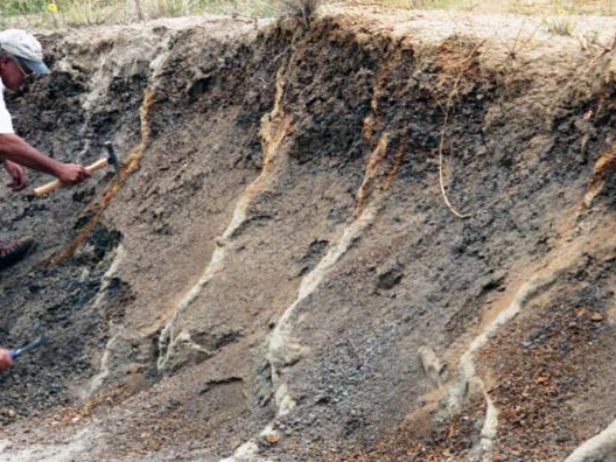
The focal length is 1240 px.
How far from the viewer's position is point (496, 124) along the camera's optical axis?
547cm

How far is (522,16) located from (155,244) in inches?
90.9

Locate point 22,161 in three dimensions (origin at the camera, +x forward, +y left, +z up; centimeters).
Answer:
(689, 158, 38)

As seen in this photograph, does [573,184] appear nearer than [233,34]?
Yes

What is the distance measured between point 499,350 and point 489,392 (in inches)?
8.3

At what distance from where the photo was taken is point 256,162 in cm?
668

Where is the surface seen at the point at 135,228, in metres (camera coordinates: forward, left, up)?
(6.94, 0.96, 0.02)

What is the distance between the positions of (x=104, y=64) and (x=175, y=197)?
143cm

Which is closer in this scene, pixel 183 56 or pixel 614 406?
pixel 614 406

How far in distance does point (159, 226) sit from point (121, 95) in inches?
47.2

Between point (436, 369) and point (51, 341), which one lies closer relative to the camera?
point (436, 369)

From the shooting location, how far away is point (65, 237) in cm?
733

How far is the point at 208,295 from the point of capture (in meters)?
6.17

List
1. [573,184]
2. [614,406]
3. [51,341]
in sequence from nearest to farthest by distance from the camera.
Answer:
[614,406] → [573,184] → [51,341]

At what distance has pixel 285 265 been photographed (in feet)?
19.7

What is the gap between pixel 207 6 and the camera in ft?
27.1

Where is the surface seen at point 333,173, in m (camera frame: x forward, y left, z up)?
(6.18, -0.12, 0.29)

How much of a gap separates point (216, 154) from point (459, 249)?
6.62 ft

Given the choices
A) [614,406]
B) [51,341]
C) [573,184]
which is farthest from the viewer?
[51,341]

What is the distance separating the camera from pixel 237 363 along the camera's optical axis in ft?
18.8

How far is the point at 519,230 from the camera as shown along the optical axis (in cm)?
518

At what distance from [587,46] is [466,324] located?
1.31 meters

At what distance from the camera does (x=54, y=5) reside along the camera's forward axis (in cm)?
910
